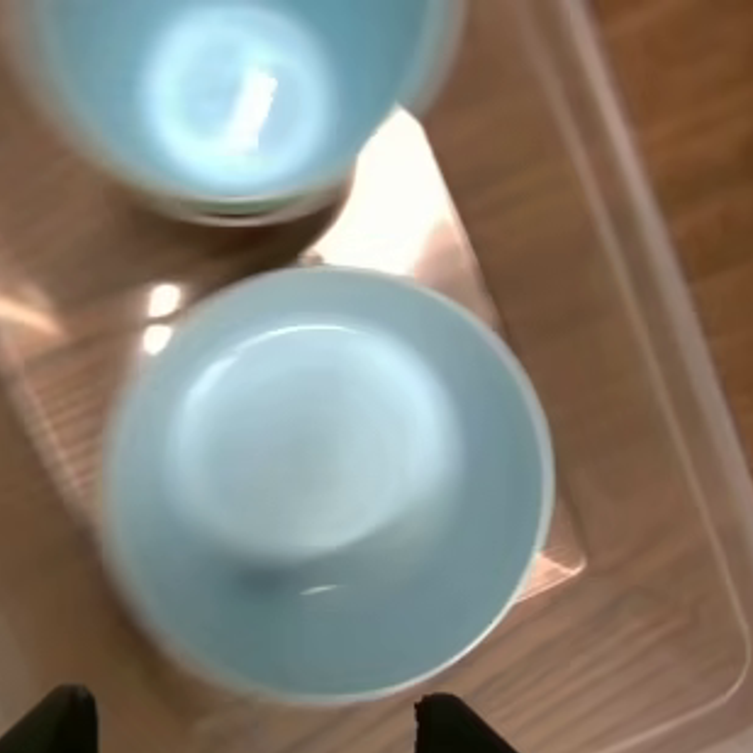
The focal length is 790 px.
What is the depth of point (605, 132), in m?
0.258
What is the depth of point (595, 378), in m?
0.271
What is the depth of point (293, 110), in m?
0.213
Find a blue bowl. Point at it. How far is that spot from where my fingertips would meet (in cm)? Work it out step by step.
Where the fingertips would meet: pixel (253, 721), depth ≈ 9.5 cm
Blue bowl: pixel (332, 473), depth ≈ 25.2 cm
Ahead = object depth - fingertip depth = 25.2 - 9.5 = 15.7 cm
Right of the fingertips ≈ 2.4 cm
Down from the fingertips ≈ -2.3 cm
Distance = √(ahead² + right² + down²) = √(15.7² + 2.4² + (-2.3)²) = 16.0 cm
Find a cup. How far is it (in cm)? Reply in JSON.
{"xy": [222, 98], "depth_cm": 21.6}
